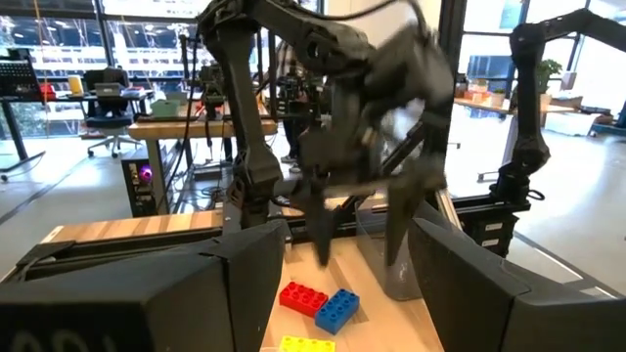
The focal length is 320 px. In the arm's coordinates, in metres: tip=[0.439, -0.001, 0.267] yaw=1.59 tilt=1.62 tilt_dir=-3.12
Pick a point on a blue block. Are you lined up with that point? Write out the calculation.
Blue block: pixel (337, 311)
Where the gripper would land if lowered straight down: below the picture
Gap right in the picture ≈ 0.016 m
Gap up in the picture ≈ 0.250 m
Picture right, in the arm's axes = (cos(yaw), sin(yaw)) = (cos(1.59), sin(1.59)) = (-0.019, 1.000)
Picture up, in the arm's axes = (-sin(yaw), cos(yaw)) = (-1.000, -0.019)
Move = gap right × picture right + gap up × picture up = 0.016 × (-0.019, 1.000) + 0.250 × (-1.000, -0.019) = (-0.250, 0.011) m
New position = tip + move = (0.439, -0.001) + (-0.250, 0.011) = (0.189, 0.010) m
Length of the move = √((-0.250)² + 0.011²) = 0.250 m
Lined up (within 0.02 m)? 0.250 ≥ 0.02, so no
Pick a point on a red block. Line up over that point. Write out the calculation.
Red block: pixel (300, 297)
Where the gripper would land if lowered straight down: below the picture
Gap right in the picture ≈ -0.036 m
Gap up in the picture ≈ 0.280 m
Picture right, in the arm's axes = (cos(yaw), sin(yaw)) = (cos(1.59), sin(1.59)) = (-0.019, 1.000)
Picture up, in the arm's axes = (-sin(yaw), cos(yaw)) = (-1.000, -0.019)
Move = gap right × picture right + gap up × picture up = -0.036 × (-0.019, 1.000) + 0.280 × (-1.000, -0.019) = (-0.279, -0.041) m
New position = tip + move = (0.439, -0.001) + (-0.279, -0.041) = (0.160, -0.042) m
Length of the move = √((-0.279)² + (-0.041)²) = 0.282 m
Lined up to begin with (within 0.02 m)? 0.282 ≥ 0.02, so no
